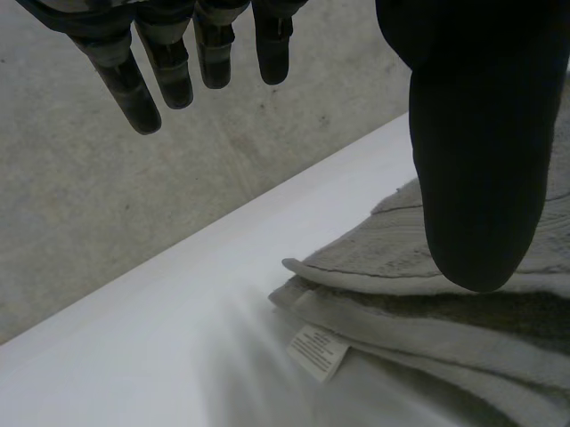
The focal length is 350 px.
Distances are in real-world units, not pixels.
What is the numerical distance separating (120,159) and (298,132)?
33.6cm

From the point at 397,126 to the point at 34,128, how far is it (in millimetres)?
654

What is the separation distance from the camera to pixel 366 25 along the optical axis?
72.4cm

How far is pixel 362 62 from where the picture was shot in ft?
2.41

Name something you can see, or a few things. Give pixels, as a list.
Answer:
- small white label (318,351)

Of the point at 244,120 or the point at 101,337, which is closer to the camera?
the point at 101,337

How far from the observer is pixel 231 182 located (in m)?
0.67

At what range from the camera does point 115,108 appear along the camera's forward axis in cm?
58.3

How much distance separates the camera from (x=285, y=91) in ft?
2.24

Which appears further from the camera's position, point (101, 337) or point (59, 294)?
point (59, 294)

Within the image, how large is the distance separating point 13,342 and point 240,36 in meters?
0.65

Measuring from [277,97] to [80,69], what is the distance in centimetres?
33.7

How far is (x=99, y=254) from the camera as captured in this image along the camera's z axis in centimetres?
60.8

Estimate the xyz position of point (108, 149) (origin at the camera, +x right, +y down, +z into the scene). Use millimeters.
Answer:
(-301, -113, 589)

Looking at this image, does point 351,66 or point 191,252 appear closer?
point 191,252

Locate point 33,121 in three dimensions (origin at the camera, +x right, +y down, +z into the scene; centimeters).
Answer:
(-39.8, -15.0, 54.6)

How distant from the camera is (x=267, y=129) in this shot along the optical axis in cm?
68.3

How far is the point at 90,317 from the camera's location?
0.51 meters
